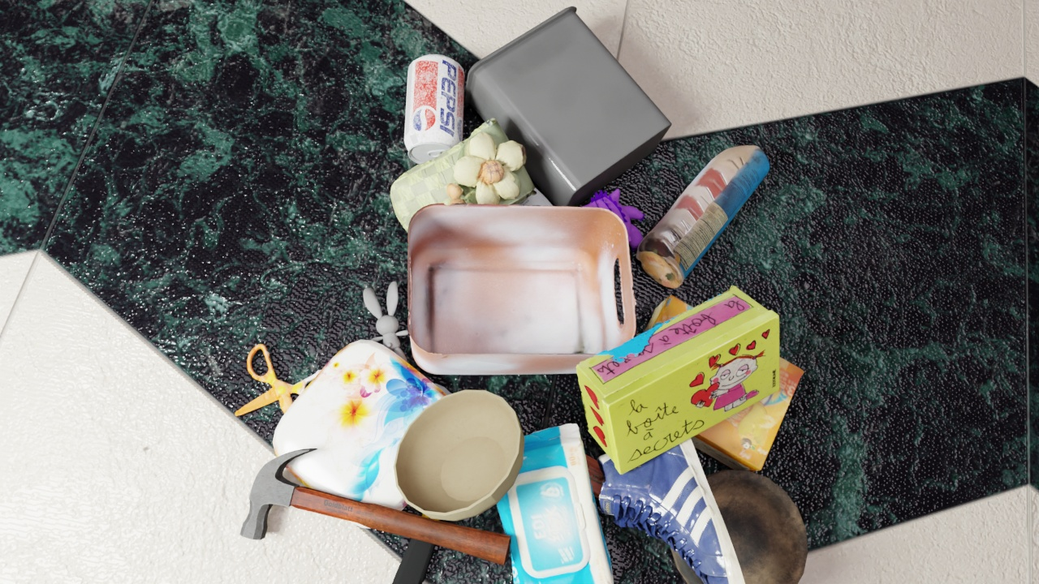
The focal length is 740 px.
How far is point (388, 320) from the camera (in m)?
0.930
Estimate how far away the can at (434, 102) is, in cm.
101.6
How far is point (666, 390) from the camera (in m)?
0.794
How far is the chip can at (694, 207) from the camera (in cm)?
102.9
